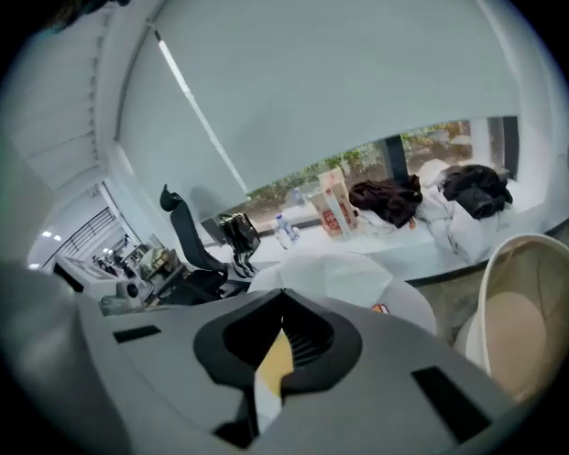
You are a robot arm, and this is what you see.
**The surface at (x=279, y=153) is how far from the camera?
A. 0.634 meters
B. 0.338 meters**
A

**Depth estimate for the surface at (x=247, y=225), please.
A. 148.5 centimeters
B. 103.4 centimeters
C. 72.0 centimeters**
B

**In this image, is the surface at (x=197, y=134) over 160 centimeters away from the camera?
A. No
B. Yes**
A

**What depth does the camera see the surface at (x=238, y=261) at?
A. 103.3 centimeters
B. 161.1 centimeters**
A

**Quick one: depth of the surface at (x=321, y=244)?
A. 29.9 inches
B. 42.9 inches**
A

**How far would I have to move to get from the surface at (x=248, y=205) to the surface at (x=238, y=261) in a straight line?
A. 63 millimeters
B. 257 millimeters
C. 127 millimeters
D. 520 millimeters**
D

